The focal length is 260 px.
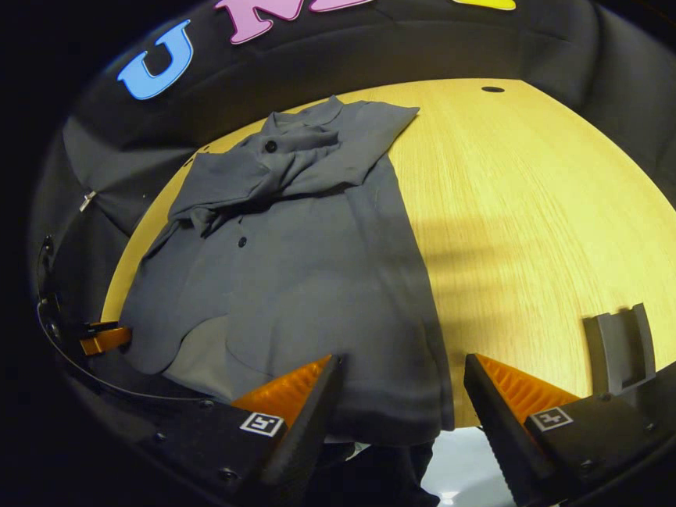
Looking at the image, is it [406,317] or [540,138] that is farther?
[540,138]

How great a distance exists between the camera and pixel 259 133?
0.532 meters

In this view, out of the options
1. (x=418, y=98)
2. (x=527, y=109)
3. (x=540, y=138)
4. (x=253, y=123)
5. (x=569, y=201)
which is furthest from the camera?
(x=253, y=123)

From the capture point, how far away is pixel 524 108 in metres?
0.290

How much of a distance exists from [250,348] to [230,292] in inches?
3.09

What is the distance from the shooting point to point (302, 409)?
0.089 m

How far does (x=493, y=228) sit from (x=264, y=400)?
0.225 metres

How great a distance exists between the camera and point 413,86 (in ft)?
1.544

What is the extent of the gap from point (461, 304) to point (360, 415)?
12.1 centimetres

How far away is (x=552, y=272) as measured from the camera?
14.6 cm

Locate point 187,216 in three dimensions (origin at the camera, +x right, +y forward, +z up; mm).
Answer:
(-234, 327, 62)

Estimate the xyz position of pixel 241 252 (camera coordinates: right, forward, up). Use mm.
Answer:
(-116, 284, 1)

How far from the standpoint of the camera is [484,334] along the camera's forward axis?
0.147 meters

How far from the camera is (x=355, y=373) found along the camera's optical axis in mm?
162

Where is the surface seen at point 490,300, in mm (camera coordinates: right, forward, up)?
(112, 159, -41)

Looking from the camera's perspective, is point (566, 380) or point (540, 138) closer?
point (566, 380)

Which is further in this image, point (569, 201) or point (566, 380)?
point (569, 201)

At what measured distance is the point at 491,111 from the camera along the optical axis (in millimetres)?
309

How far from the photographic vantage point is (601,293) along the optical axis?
0.114m

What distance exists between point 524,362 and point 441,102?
49.8 cm

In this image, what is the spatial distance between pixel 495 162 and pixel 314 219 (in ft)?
0.744

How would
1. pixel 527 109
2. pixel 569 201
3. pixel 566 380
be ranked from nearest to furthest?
pixel 566 380 → pixel 569 201 → pixel 527 109

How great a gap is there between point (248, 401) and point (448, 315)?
0.149m
